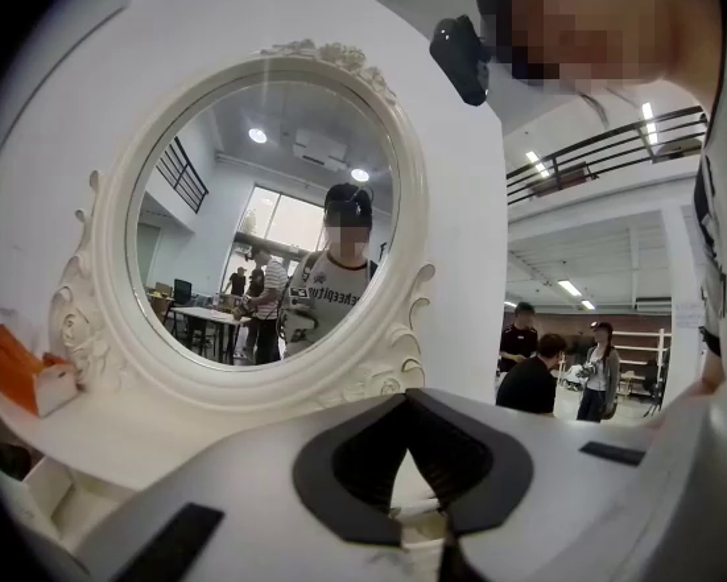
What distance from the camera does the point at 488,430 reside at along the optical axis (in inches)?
2.15

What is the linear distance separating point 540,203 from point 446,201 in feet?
7.458

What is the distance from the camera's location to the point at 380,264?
1.073 ft

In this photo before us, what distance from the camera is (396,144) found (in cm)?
34.2

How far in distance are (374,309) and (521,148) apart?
366.8cm

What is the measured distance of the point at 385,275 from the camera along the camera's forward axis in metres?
0.317

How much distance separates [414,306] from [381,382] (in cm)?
13.6

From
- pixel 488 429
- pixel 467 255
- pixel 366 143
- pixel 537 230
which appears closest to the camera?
pixel 488 429

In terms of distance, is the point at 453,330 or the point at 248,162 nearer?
the point at 248,162

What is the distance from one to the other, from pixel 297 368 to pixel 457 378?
34.4 centimetres

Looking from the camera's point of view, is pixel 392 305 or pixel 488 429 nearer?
pixel 488 429

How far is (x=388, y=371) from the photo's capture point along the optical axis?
0.303m

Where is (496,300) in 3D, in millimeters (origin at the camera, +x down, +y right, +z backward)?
(24, 370, -479)

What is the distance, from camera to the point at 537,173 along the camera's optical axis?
5.974 ft

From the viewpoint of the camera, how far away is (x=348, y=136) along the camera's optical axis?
13.27 inches

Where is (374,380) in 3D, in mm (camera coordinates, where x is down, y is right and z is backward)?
(139, 14, -290)

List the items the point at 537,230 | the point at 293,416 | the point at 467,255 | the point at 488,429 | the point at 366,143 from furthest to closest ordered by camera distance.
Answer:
the point at 537,230 → the point at 467,255 → the point at 366,143 → the point at 293,416 → the point at 488,429

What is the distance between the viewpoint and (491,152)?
52.7 centimetres

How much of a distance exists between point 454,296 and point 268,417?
1.325 ft

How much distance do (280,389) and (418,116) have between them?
624mm

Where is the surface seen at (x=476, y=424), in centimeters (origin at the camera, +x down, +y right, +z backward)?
(5.3, 4.4, -6.1)

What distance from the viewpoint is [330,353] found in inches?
10.61

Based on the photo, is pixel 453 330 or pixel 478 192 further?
pixel 478 192
